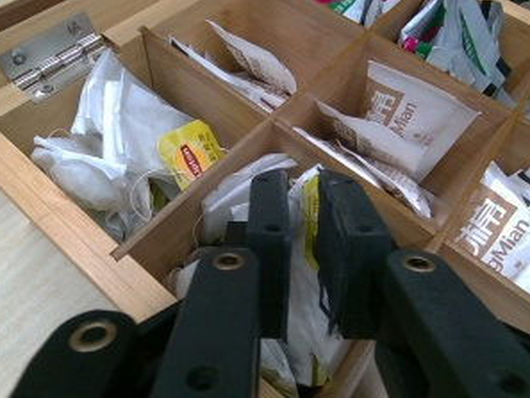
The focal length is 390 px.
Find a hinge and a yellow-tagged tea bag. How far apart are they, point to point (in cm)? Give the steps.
Hinge: pixel (52, 59), depth ≈ 14.8 cm
Yellow-tagged tea bag: pixel (190, 147), depth ≈ 14.9 cm
Difference in the image plane ≈ 6.3 cm
Depth difference = 14.9 − 14.8 = 0.1 cm
Distance = √(difference in the image plane² + depth difference²) = √(6.3² + 0.1²) = 6.3 cm
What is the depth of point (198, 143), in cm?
15.3
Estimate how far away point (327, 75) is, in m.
0.16
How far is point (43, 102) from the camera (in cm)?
14.2
